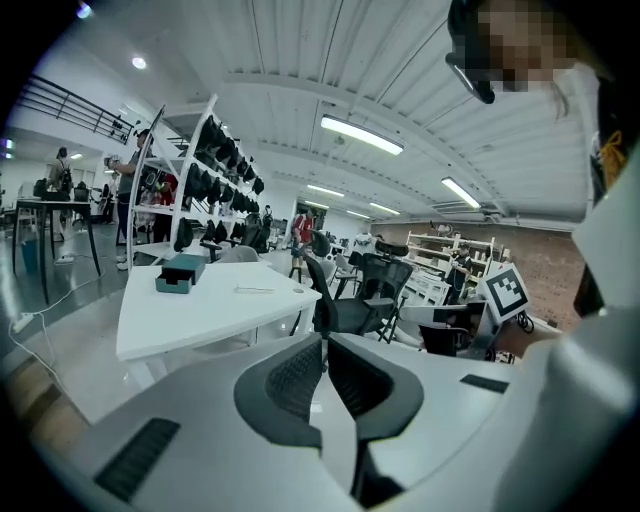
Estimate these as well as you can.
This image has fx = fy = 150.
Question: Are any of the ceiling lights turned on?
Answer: Yes, several of the ceiling lights are on.

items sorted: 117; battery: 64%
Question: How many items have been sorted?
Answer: 117 items

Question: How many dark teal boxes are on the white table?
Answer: One

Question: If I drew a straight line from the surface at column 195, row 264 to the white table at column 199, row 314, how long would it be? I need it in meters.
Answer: approximately 0.30 m

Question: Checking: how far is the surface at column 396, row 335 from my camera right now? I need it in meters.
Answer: approximately 1.09 m

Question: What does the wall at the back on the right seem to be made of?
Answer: It seems to be made of brick.

